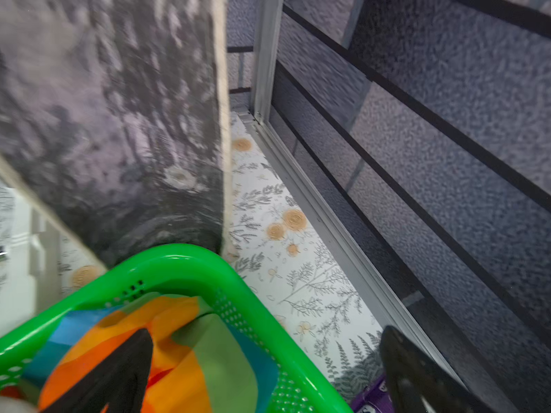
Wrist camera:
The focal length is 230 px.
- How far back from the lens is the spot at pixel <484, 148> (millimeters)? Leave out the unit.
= 241
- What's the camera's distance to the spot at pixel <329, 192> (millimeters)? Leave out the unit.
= 477
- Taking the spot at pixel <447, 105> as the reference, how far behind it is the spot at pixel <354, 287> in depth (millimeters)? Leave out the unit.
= 97
